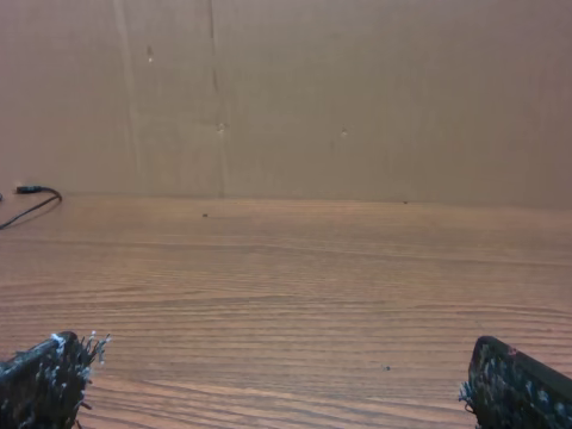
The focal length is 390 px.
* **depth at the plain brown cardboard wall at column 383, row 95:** 0.563 m.
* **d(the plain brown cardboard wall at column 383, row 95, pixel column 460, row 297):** 0.307 m.
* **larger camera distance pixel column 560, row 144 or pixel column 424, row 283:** Pixel column 560, row 144.
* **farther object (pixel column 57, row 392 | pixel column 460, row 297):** Pixel column 460, row 297.
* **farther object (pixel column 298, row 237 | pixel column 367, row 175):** Pixel column 367, row 175.
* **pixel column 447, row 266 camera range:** 0.458 m.
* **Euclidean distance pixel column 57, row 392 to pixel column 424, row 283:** 0.403 m.
